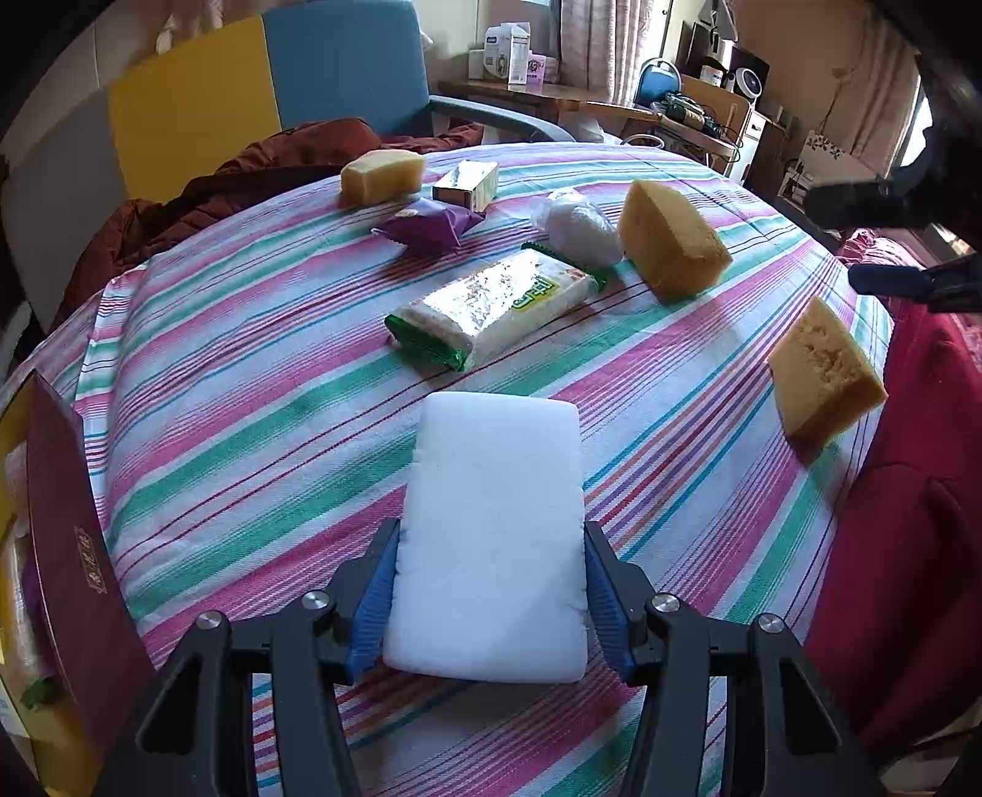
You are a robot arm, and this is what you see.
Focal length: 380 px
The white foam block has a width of 0.056 m.
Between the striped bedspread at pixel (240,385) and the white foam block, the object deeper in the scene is the striped bedspread.
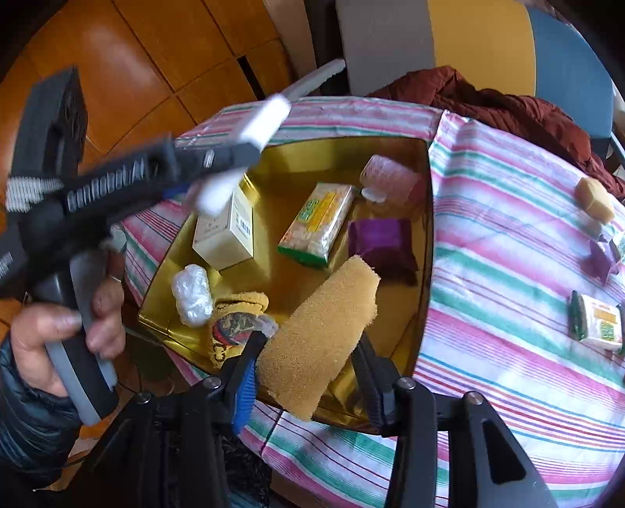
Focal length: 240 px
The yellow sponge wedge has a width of 0.032 m.
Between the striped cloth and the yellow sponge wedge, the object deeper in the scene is the striped cloth.
